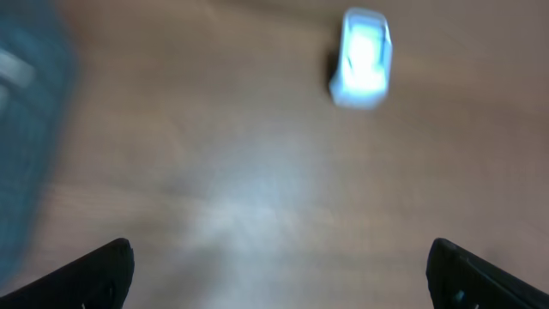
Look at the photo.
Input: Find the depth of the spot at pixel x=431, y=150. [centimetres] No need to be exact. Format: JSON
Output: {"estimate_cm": 55}
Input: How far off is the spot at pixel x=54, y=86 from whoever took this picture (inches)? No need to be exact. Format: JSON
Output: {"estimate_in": 15}
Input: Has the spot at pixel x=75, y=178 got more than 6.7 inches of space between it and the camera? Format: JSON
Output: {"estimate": true}
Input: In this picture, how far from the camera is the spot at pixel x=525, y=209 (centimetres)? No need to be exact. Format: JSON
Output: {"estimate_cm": 58}
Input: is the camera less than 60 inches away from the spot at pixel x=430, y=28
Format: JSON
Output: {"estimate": true}
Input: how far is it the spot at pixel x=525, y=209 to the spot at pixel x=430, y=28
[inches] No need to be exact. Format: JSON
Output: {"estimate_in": 17}
